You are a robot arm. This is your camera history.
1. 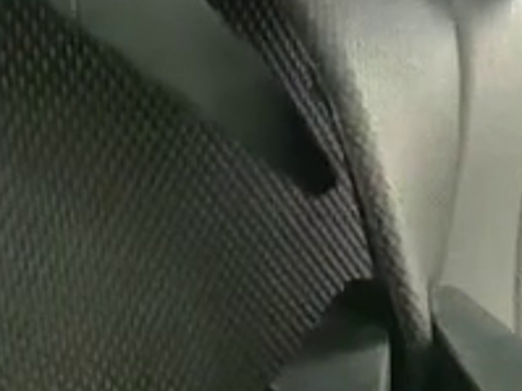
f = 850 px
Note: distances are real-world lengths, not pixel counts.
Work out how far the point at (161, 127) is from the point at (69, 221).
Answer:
2.1 cm
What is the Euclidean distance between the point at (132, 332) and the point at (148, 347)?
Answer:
0.4 cm
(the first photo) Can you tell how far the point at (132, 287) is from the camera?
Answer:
14.0 cm
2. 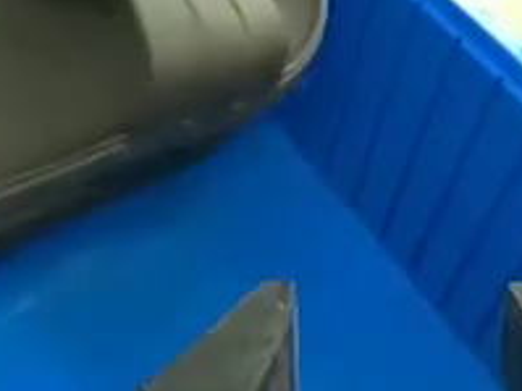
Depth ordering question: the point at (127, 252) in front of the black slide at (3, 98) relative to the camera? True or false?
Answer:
false
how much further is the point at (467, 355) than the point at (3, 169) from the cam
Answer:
19.7 cm
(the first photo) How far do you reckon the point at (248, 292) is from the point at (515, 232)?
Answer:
4.4 cm
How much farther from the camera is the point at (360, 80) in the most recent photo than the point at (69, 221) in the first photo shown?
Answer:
38.8 cm
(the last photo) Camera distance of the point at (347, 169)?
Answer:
58.0 cm
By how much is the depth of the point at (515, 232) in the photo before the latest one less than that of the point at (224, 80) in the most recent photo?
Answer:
21.9 cm
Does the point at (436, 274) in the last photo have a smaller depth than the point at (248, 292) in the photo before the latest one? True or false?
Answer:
false
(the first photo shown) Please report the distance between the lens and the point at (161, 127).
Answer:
13.3 cm
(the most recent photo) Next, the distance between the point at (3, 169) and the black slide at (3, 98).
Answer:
3.0 cm
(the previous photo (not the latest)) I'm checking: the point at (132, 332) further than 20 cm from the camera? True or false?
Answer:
false
